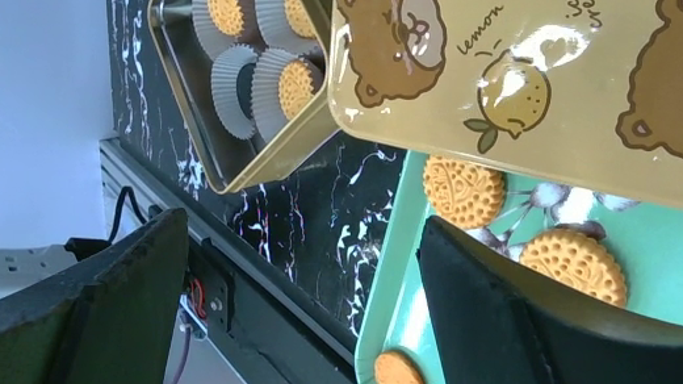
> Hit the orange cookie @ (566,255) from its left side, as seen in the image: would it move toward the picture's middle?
No
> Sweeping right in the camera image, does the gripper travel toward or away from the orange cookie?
Toward
